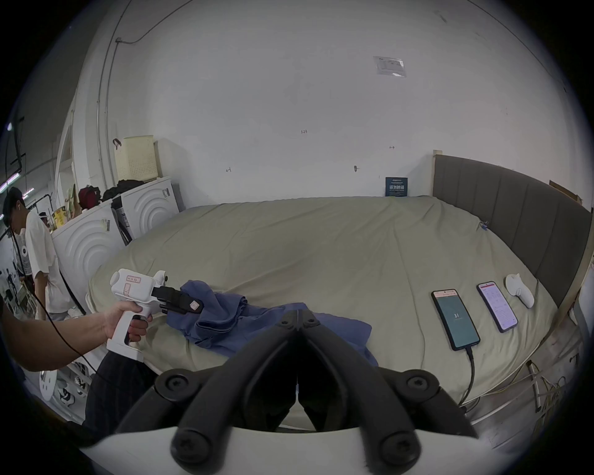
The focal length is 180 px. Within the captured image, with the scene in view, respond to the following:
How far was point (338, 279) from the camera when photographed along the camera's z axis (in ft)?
1.411

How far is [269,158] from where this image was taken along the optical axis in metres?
1.192

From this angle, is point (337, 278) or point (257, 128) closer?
point (337, 278)

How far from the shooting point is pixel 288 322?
92mm

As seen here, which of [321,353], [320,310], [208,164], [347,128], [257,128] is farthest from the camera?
[208,164]

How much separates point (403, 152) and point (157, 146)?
7.335ft

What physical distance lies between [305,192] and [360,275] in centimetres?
94.2

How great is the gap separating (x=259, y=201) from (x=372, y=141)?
0.954 meters

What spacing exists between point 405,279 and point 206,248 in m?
0.704

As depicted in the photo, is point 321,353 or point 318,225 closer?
point 321,353

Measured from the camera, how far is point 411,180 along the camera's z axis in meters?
1.055

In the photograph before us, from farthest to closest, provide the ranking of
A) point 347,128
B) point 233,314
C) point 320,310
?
1. point 347,128
2. point 320,310
3. point 233,314

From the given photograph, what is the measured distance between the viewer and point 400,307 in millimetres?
321

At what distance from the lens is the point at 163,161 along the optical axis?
1343mm

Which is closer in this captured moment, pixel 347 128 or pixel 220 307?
pixel 220 307

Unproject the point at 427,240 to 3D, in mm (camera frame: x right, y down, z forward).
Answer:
(456, 10, 507)

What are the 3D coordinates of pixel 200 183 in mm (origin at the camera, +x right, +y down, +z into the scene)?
(-869, -491, 1388)

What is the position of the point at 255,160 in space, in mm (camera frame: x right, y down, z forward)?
(-317, -579, 1219)

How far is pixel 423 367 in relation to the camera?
0.192 meters

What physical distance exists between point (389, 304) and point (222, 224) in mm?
846

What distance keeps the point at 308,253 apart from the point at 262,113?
1.094 metres

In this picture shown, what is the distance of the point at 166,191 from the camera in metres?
1.256

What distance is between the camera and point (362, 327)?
259 millimetres
